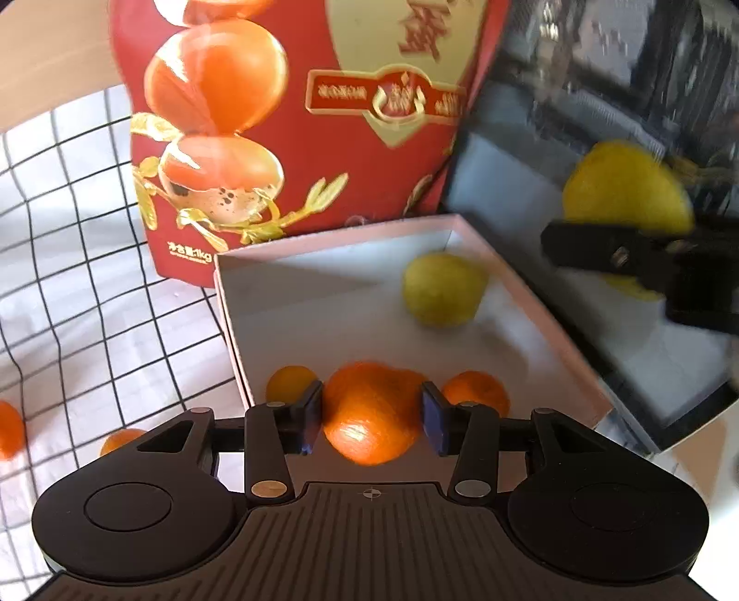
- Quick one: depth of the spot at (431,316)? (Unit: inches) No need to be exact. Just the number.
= 10
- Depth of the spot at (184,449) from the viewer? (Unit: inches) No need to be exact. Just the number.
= 3
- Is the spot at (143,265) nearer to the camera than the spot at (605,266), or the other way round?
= spot at (605,266)
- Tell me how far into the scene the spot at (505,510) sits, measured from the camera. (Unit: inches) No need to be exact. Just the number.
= 2
